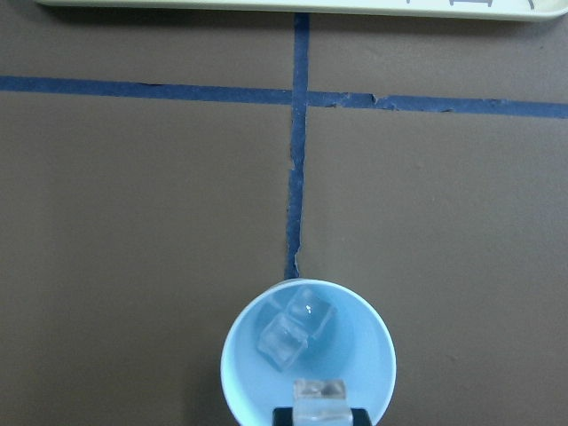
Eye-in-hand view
<question>depth from camera for the spot at pixel (489, 323)</question>
<answer>264 mm.</answer>
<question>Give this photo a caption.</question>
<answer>A gripper holds a clear cube over a pale blue container on a taped brown surface.</answer>
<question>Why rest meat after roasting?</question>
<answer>Resting helps the meat hold on to its juices when it's cut.</answer>
<question>What's the distance to the ice cube seen at (319, 394) from the camera position?</question>
<answer>Estimated at 149 mm.</answer>
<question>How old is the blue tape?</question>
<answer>Can't tell from a photo.</answer>
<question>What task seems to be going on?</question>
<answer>The gripper seems to be moving a clear cube into or out of a round container.</answer>
